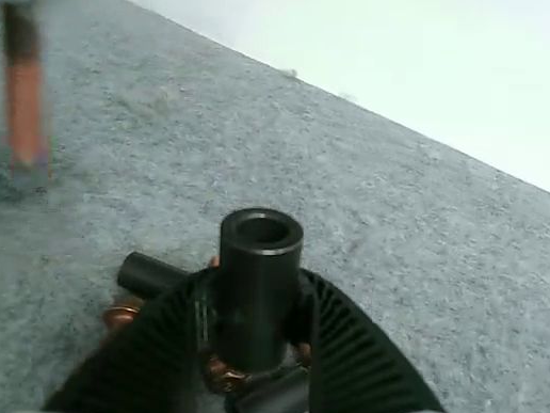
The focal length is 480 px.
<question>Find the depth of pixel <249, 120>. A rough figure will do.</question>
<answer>38 cm.</answer>
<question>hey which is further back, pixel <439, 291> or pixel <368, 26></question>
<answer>Pixel <368, 26>.</answer>
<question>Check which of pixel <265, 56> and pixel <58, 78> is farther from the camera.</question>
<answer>Pixel <265, 56>.</answer>
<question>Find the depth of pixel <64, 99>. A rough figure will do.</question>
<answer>35 cm.</answer>
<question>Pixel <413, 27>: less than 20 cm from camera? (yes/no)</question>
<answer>No.</answer>
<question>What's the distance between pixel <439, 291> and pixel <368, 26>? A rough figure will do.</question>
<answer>25 cm.</answer>
